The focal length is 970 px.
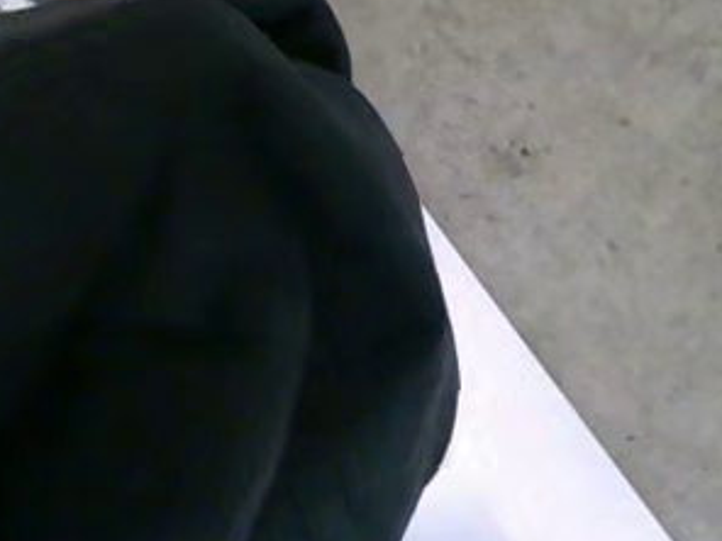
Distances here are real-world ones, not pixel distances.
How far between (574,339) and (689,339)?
7.2 cm

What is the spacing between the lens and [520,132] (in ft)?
2.016

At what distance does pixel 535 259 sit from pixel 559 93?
0.357ft

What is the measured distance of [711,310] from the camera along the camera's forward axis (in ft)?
1.912

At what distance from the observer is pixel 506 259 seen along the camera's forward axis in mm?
635

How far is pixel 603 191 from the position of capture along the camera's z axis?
598 mm

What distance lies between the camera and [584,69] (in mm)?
589

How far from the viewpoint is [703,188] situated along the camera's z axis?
0.571 m

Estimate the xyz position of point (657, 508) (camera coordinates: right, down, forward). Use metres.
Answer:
(0.190, 0.151, 0.620)

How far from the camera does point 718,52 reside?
55.3cm

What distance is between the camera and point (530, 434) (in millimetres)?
560

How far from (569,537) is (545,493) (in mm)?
26

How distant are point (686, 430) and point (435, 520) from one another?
0.796 ft

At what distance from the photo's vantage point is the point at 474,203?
0.637 m

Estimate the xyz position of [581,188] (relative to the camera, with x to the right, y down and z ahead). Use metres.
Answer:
(0.141, -0.052, 0.604)

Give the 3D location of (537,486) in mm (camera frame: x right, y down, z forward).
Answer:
(96, 115, 525)

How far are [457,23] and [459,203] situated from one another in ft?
0.392
